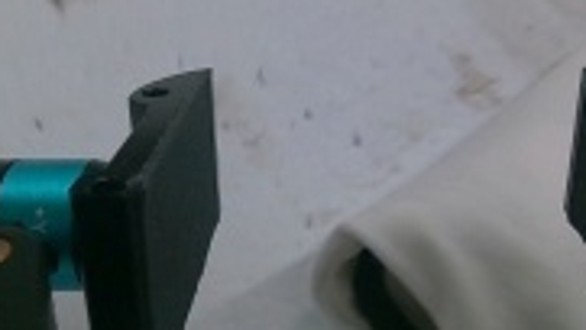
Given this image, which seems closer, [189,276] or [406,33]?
[189,276]

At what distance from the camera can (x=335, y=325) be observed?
0.475ft

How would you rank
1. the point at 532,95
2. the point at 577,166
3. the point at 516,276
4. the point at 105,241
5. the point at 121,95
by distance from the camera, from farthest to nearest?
1. the point at 532,95
2. the point at 121,95
3. the point at 516,276
4. the point at 577,166
5. the point at 105,241

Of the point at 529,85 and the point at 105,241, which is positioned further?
the point at 529,85

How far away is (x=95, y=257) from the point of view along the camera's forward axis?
0.08 meters

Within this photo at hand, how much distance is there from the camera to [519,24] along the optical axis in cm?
21.8

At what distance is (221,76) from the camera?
0.18m

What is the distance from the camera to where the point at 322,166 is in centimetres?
17.0

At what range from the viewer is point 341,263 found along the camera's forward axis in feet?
0.47

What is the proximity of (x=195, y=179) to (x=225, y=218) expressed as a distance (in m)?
0.06

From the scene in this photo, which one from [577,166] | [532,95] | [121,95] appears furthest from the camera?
[532,95]

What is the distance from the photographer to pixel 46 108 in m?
0.17

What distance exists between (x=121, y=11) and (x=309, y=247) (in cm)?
8.5

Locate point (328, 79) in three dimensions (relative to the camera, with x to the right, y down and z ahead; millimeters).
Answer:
(10, -23, 188)

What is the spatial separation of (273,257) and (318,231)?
1.2 cm

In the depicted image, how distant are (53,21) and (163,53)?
30 millimetres

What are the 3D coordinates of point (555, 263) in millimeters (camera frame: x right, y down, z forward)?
(60, 22, 159)

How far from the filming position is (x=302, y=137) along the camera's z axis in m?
0.17

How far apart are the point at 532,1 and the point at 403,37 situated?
5.5cm

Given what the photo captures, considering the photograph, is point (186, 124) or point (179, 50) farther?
point (179, 50)

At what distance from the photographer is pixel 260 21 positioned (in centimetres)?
19.8

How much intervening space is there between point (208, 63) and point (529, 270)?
9.4 cm

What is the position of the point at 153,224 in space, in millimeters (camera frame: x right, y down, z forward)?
(-15, 6, 79)
